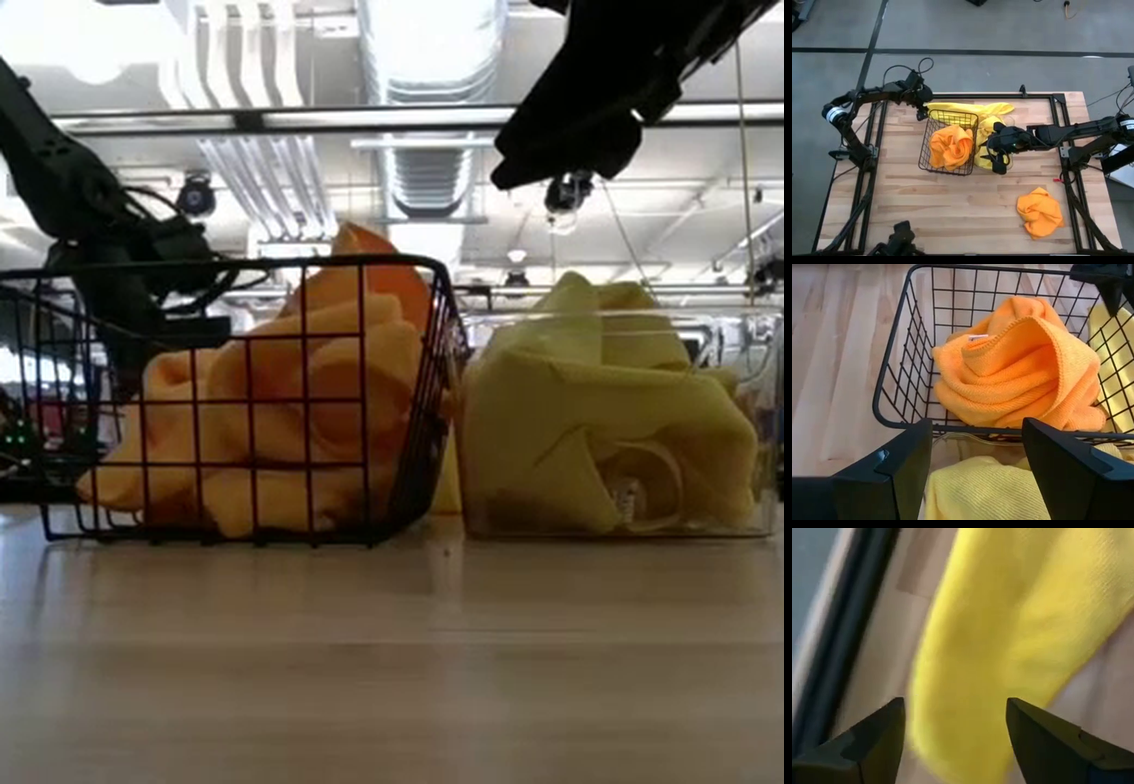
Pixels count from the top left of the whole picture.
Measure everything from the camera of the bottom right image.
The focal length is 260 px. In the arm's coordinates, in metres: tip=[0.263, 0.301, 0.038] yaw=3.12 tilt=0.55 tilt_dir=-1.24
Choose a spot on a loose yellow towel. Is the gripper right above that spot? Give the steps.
Loose yellow towel: at (1025, 621)
Spot straight below the gripper: (960, 707)
Gap right in the image: about 0.034 m
Gap up in the image: about 0.044 m
Image right, in the arm's axes = (cos(yaw), sin(yaw)) = (cos(3.12), sin(3.12)) = (-1.000, 0.022)
Image up, in the arm's axes = (-sin(yaw), cos(yaw)) = (-0.022, -1.000)
Move = gap right * image right + gap up * image up = 0.034 * (-1.000, 0.022) + 0.044 * (-0.022, -1.000) = (-0.035, -0.043) m
New position = tip + move = (0.263, 0.301) + (-0.035, -0.043) = (0.228, 0.258) m
Distance to move = sqrt((-0.035)^2 + (-0.043)^2) = 0.055 m
Lined up (within 0.02 m)? 0.055 >= 0.02, so no
